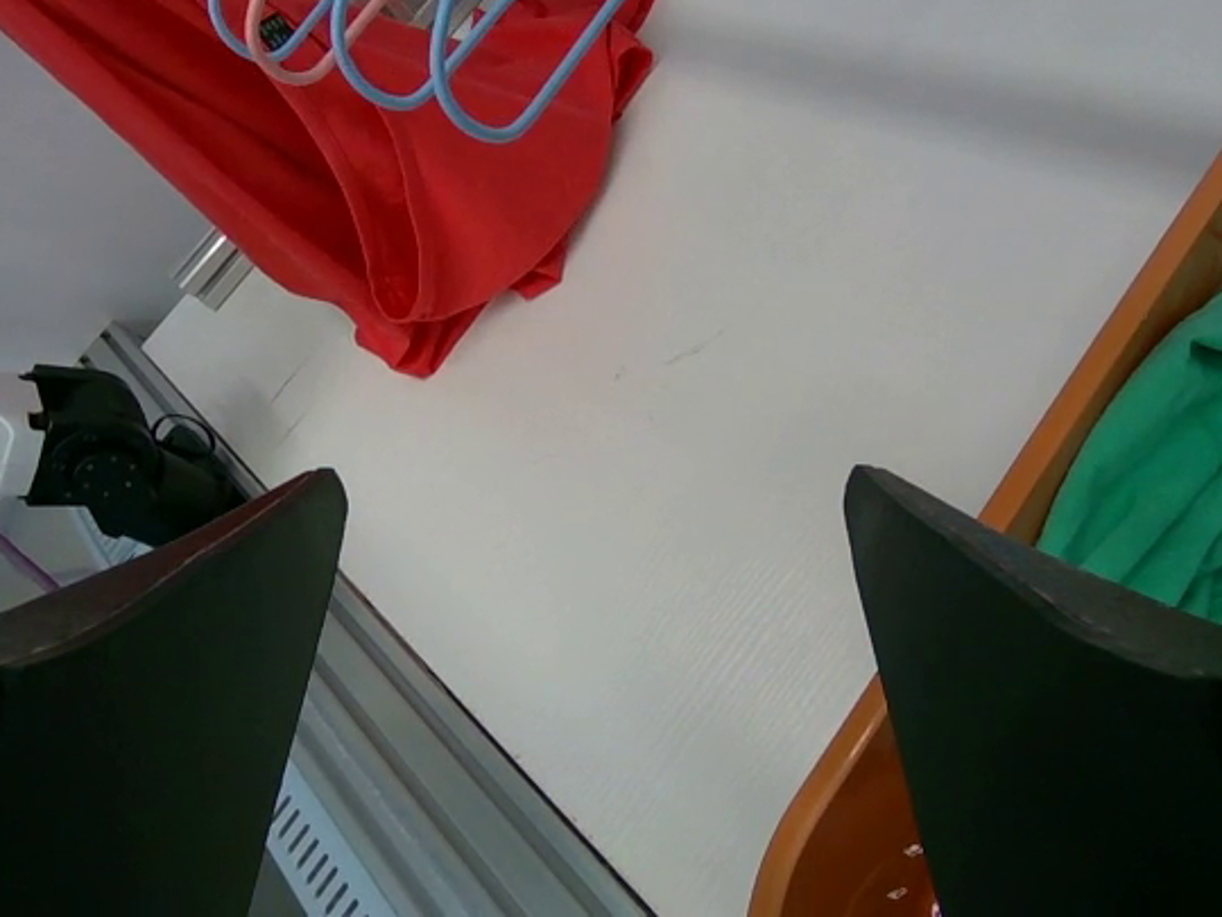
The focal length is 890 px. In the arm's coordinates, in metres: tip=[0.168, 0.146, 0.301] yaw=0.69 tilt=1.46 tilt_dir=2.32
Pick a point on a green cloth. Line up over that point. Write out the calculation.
Green cloth: pixel (1189, 503)
Spot straight below the gripper: (897, 760)
Error right in the image ≈ 0.111 m
Error up in the image ≈ 0.040 m
Image right, in the arm's axes = (cos(yaw), sin(yaw)) = (cos(0.69), sin(0.69)) = (0.771, 0.637)
Image up, in the arm's axes = (-sin(yaw), cos(yaw)) = (-0.637, 0.771)
Move = error right · image right + error up · image up = 0.111 · (0.771, 0.637) + 0.040 · (-0.637, 0.771) = (0.060, 0.102) m
Target = tip + move = (0.168, 0.146) + (0.060, 0.102) = (0.228, 0.248) m
Distance to move = √(0.060² + 0.102²) = 0.118 m
Lined up before the move (within 0.02 m)? 0.118 ≥ 0.02, so no
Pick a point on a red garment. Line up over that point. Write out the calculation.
Red garment: pixel (403, 220)
Spot straight below the gripper: (897, 760)
Error right in the image ≈ -0.237 m
Error up in the image ≈ 0.324 m
Image right, in the arm's axes = (cos(yaw), sin(yaw)) = (cos(0.69), sin(0.69)) = (0.771, 0.637)
Image up, in the arm's axes = (-sin(yaw), cos(yaw)) = (-0.637, 0.771)
Move = error right · image right + error up · image up = -0.237 · (0.771, 0.637) + 0.324 · (-0.637, 0.771) = (-0.389, 0.099) m
Target = tip + move = (0.168, 0.146) + (-0.389, 0.099) = (-0.221, 0.245) m
Distance to move = √((-0.389)² + 0.099²) = 0.401 m
Lined up before the move (within 0.02 m)? 0.401 ≥ 0.02, so no
